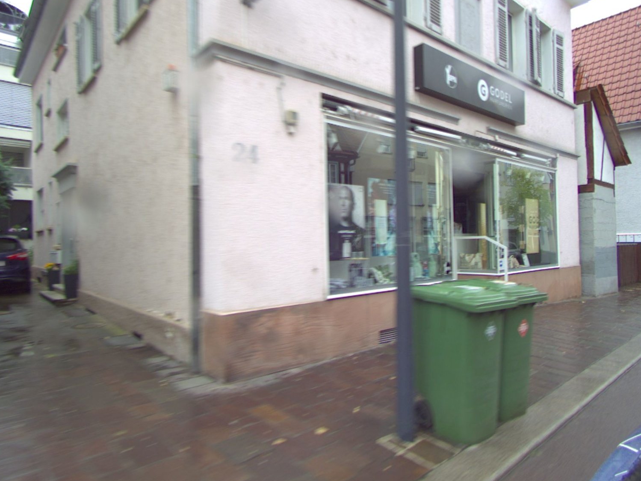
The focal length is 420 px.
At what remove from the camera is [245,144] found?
4.49 metres

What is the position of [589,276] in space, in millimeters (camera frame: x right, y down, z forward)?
(6901, 887, 11470)

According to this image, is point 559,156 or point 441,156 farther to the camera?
point 559,156

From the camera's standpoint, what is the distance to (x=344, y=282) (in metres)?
5.86

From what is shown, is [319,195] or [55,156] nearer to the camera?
[319,195]

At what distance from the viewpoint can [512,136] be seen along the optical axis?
8.70 metres

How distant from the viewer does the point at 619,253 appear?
13740 mm

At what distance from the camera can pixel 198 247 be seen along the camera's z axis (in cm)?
455

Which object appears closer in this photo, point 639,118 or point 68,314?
point 68,314

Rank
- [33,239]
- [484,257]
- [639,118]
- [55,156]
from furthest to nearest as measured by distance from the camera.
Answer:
1. [639,118]
2. [33,239]
3. [55,156]
4. [484,257]

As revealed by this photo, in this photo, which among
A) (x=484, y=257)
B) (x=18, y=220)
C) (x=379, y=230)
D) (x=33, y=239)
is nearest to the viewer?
(x=379, y=230)

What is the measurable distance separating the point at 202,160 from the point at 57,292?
752cm

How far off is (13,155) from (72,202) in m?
19.0

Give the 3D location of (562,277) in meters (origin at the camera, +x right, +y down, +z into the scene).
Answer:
(5.51, 0.82, 10.13)

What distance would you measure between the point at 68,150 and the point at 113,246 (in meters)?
4.25

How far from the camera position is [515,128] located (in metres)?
8.80

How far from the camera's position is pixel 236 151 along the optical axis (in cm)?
445

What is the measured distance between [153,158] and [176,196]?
0.95 metres

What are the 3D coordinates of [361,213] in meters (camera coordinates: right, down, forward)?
(0.63, -0.40, 6.61)

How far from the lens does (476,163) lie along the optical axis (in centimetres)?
910

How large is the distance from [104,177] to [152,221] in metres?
2.54

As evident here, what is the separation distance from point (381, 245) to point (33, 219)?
13.3 m

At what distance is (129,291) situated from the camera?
6.56 m
